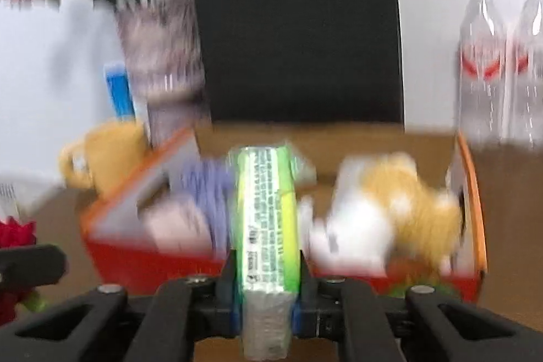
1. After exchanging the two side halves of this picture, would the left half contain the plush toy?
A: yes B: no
A
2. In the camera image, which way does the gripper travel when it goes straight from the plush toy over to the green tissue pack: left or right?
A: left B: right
A
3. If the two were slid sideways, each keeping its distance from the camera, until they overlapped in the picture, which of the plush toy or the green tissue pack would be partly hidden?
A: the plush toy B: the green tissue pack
A
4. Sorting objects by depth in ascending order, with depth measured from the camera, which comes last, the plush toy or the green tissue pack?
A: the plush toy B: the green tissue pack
A
